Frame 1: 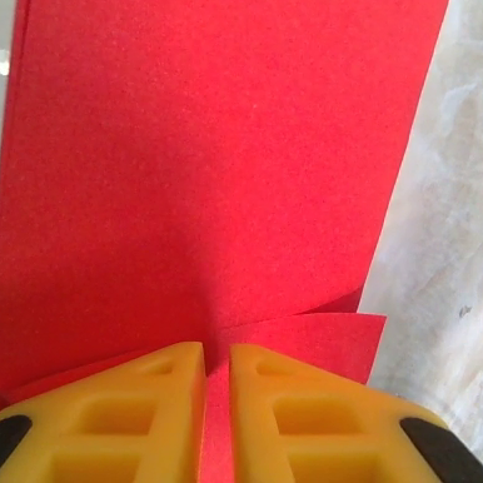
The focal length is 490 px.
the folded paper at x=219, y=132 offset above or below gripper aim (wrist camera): 4.4 centimetres up
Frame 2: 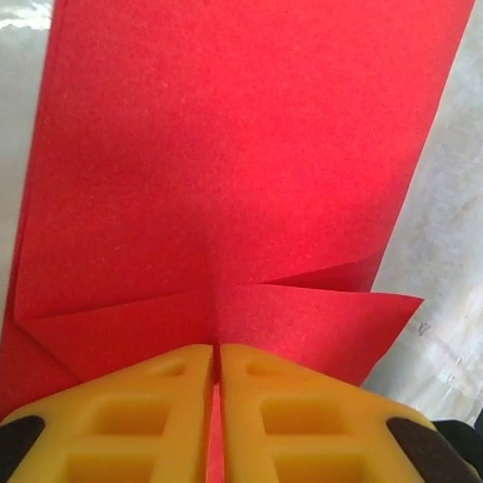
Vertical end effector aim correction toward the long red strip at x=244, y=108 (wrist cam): Up
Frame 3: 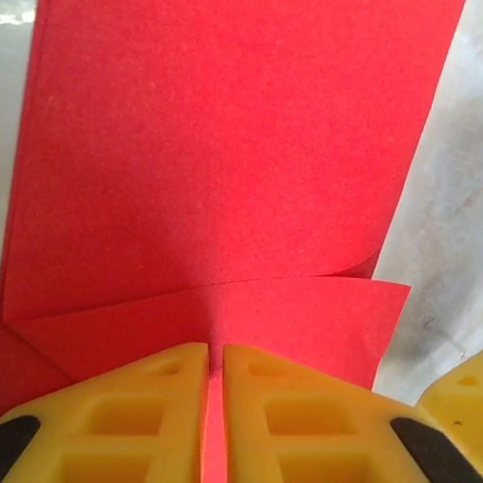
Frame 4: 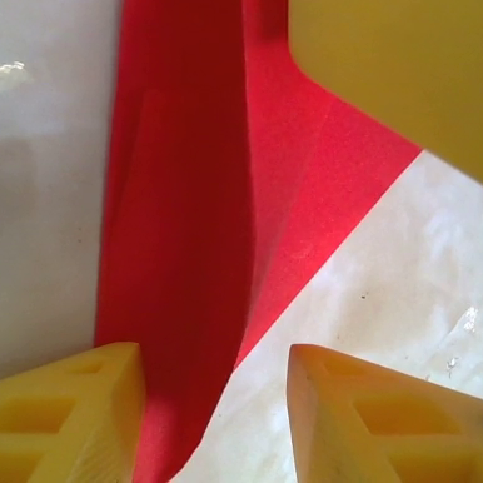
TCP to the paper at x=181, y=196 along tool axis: 0.8 centimetres
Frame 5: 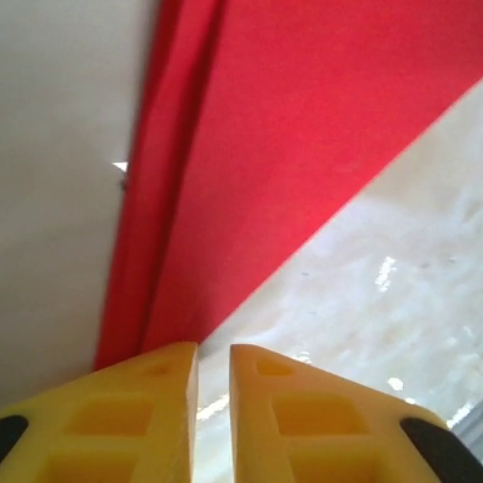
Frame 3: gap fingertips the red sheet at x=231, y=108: 5.0 centimetres
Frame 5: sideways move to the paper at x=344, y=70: 2.3 centimetres right
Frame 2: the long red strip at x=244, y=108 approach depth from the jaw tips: 0.6 centimetres
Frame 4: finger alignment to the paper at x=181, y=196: 0.6 centimetres left, 3.2 centimetres up
